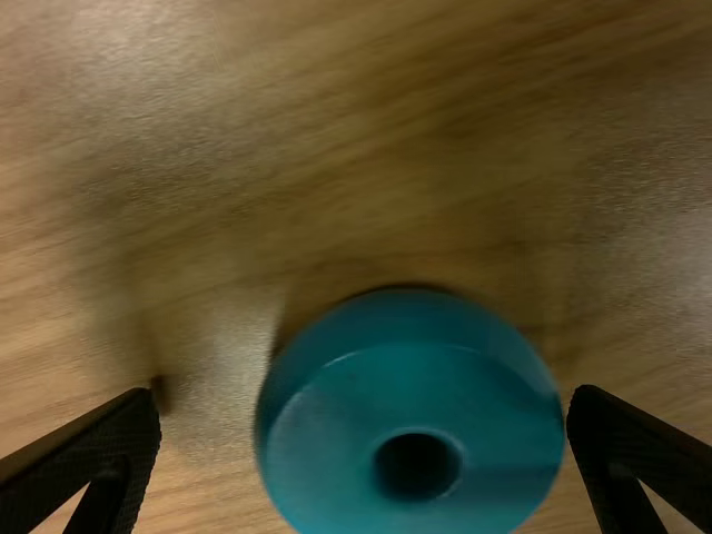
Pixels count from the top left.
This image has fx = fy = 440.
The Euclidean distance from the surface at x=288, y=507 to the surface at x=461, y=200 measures 67 mm.
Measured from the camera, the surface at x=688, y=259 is 87 mm away.
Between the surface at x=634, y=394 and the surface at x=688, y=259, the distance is 34 mm.
